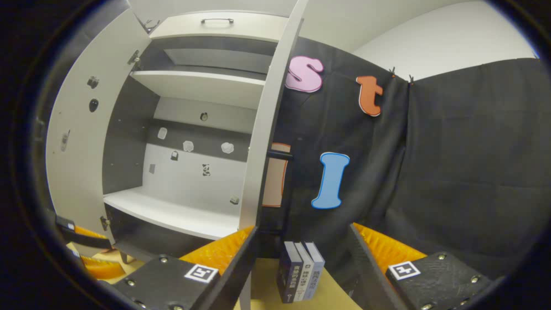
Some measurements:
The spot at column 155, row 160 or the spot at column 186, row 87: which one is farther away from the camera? the spot at column 155, row 160
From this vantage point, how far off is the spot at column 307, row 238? 79.8 centimeters
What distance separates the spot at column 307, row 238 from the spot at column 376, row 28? 185.8 centimeters
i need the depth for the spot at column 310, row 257 49.1 centimeters
